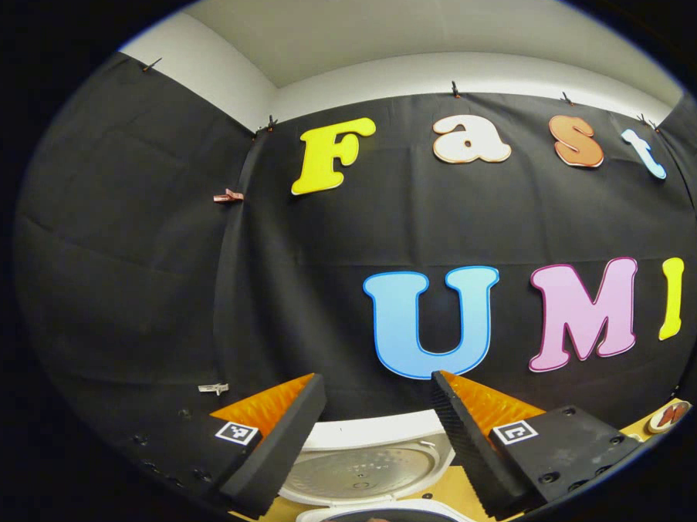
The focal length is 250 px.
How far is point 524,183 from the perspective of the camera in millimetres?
516

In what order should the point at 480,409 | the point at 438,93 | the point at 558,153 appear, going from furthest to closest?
the point at 438,93, the point at 558,153, the point at 480,409

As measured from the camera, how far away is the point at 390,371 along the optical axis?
1.759 feet

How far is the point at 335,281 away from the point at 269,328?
0.855 ft

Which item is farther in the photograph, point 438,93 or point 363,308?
point 438,93

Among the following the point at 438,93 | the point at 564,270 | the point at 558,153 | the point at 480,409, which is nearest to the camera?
the point at 480,409

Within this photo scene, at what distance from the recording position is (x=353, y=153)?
2.375 feet

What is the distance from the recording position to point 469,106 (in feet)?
2.06

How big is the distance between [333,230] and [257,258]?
272 mm

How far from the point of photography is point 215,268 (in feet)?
2.47

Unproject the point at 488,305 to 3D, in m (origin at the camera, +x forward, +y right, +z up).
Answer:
(0.493, 0.321, -0.119)

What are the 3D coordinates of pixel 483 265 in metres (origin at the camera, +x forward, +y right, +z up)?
(0.519, 0.317, -0.013)

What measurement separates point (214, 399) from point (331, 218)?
77.3 cm

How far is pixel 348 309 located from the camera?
2.006ft

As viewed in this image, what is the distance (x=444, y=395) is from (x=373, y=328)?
18.96 inches

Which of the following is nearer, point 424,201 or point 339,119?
point 424,201

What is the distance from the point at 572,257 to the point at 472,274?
0.28 m

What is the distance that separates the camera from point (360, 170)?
2.291 ft

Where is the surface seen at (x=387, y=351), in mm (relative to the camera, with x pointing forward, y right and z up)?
(551, 89, -249)

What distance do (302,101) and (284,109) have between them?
0.10 metres

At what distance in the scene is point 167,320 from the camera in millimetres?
564

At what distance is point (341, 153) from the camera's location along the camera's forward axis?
739 millimetres

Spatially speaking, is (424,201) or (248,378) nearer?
(424,201)
